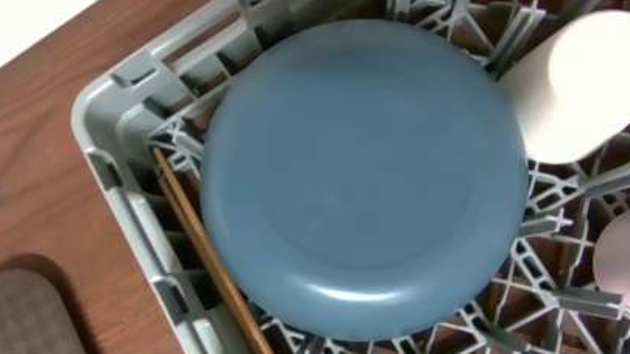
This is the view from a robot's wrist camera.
Operator: Tell me which of the spot at x=61, y=284 and the spot at x=297, y=105 is more distant from the lens.
Robot: Of the spot at x=61, y=284 and the spot at x=297, y=105, the camera is farther from the spot at x=61, y=284.
Operator: Quick one: how much further out is the spot at x=532, y=231 than the spot at x=459, y=92?
Robot: With the spot at x=459, y=92 set to zero depth, the spot at x=532, y=231 sits at 66 millimeters.
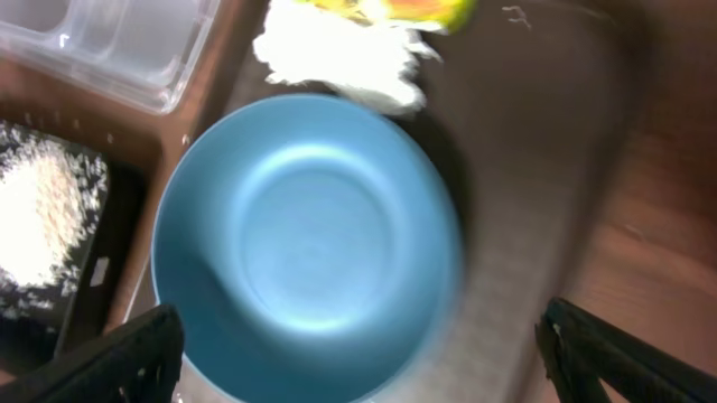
Operator: Tell me which of the spot at x=474, y=339 and the spot at x=90, y=172 is more distant from the lens.
Robot: Of the spot at x=474, y=339 and the spot at x=90, y=172, the camera is farther from the spot at x=90, y=172.
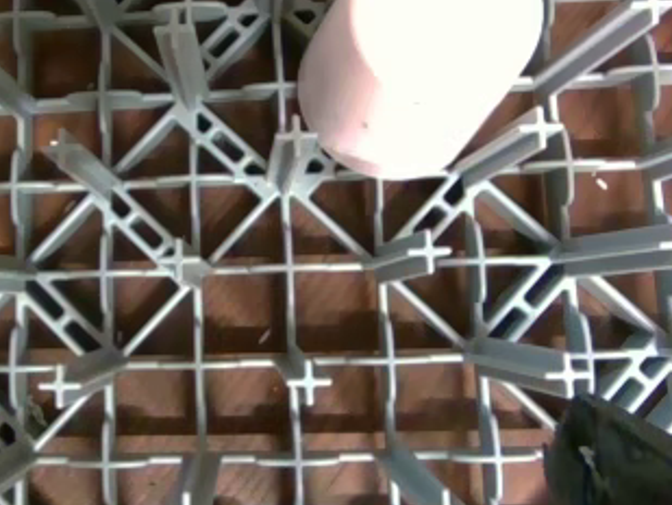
Operator: Tell me which of the spot at x=629, y=22 and the spot at x=444, y=436 is more distant from the lens.
Robot: Of the spot at x=629, y=22 and the spot at x=444, y=436, the camera is farther from the spot at x=444, y=436.
